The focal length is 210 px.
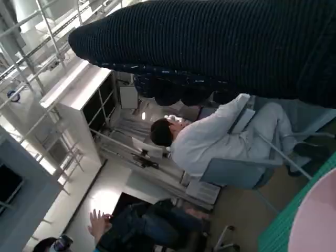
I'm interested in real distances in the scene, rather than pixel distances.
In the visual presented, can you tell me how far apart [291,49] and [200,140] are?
3.470 feet

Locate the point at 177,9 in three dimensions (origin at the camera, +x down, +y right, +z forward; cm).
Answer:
(-4.3, 0.4, 7.8)

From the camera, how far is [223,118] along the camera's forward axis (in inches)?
41.47

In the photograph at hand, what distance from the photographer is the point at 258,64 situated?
72 millimetres

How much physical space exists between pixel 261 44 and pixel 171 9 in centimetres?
3.5

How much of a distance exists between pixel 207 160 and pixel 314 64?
1.10 meters

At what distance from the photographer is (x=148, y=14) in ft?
0.27

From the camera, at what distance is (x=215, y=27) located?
0.07 metres

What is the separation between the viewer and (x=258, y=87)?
0.08 metres

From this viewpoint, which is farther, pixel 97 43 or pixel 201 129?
pixel 201 129

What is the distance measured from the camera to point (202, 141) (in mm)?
1115

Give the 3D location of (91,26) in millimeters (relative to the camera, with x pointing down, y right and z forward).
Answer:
(-43, -33, 91)

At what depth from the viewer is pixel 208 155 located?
1.12 metres

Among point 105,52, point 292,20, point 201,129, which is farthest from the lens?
point 201,129

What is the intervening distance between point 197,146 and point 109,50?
1.07m

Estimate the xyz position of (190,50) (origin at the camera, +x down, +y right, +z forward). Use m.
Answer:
(-0.028, 0.009, 0.078)

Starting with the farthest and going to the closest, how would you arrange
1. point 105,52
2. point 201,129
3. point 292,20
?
point 201,129 > point 105,52 > point 292,20

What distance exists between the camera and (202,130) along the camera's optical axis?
3.556 feet

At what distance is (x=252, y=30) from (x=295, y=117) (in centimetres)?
128.1

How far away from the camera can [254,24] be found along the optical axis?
0.226 ft

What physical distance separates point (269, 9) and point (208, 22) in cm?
2.0

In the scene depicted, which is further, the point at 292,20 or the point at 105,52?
the point at 105,52
